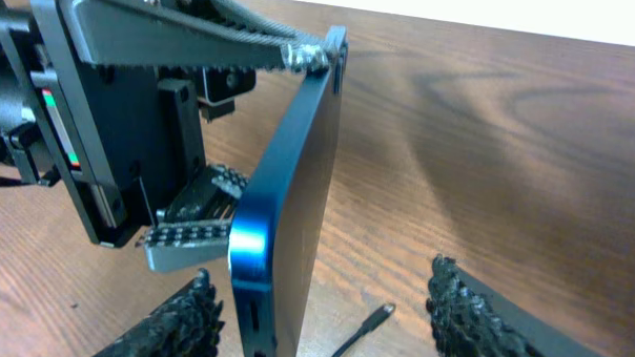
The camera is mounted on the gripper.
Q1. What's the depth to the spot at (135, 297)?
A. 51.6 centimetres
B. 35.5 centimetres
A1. B

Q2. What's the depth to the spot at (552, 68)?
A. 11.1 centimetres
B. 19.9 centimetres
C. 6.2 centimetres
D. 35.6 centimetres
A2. D

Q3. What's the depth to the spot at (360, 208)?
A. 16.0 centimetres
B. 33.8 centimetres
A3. B

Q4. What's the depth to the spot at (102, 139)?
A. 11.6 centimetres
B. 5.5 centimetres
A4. A

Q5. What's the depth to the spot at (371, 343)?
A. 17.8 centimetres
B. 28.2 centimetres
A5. B

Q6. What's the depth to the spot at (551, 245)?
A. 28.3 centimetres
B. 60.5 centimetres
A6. A

